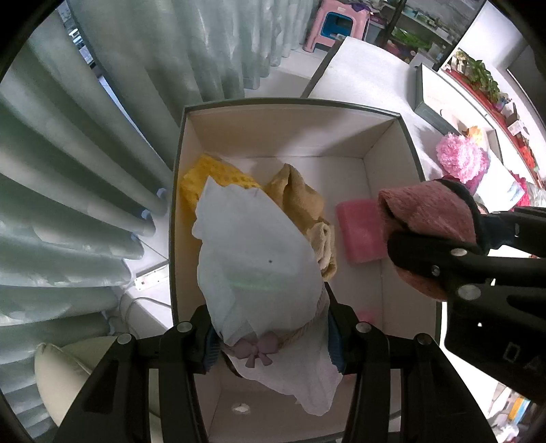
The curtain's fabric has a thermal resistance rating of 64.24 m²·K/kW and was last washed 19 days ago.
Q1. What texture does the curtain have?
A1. It hangs in soft, wavy folds with a slight sheen.

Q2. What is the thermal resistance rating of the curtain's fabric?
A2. 64.24 m²·K/kW

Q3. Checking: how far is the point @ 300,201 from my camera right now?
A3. It's roughly 19.8 cm from the lens.

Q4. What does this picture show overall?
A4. A black robotic gripper reaches over an open, light-coloured box with a crumpled white item and other soft-looking things in it, beside a grey-green curtain and a white surface.

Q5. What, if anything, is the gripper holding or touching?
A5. It appears to be holding a crumpled, thin white item between its black fingers.

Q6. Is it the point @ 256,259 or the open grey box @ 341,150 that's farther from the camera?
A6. Farther: the open grey box

